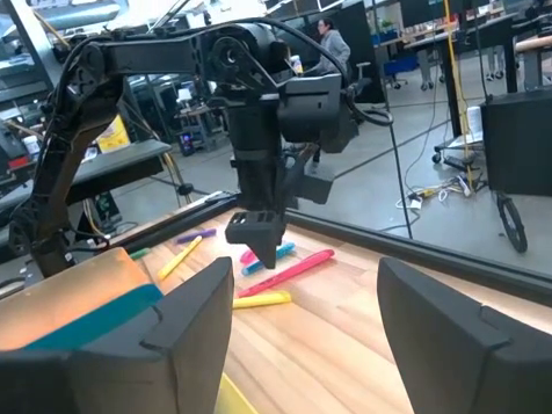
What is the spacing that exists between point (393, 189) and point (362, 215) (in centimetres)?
41.7

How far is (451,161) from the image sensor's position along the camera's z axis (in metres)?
2.731

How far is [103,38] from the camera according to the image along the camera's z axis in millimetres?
438

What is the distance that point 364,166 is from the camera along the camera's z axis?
3507 mm

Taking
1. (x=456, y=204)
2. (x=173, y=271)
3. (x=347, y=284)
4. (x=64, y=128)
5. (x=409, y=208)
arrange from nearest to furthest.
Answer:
1. (x=347, y=284)
2. (x=64, y=128)
3. (x=173, y=271)
4. (x=456, y=204)
5. (x=409, y=208)

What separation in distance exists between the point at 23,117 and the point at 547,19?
4.907 metres

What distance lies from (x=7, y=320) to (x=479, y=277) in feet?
1.991

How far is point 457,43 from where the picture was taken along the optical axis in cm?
273.8

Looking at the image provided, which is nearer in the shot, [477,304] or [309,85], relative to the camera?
[477,304]

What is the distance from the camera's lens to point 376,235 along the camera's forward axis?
1.657 ft

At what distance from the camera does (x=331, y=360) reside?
1.102ft

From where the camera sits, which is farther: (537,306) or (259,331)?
(259,331)

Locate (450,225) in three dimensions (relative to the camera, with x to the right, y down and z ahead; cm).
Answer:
(93.8, 10.0, 201.8)

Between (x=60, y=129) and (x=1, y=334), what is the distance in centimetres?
29.6

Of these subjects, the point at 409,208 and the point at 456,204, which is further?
the point at 409,208

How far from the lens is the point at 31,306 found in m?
0.544

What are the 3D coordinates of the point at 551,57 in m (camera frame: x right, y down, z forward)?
(1.679, -0.912, 2.285)

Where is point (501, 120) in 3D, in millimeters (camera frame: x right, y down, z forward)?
(1224, -472, 2036)

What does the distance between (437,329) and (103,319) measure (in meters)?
0.414

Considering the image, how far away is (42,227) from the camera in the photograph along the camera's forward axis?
611mm

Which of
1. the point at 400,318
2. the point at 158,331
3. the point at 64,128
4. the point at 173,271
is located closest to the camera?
the point at 158,331

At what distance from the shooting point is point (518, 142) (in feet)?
6.573

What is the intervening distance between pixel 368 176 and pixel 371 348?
2.988m
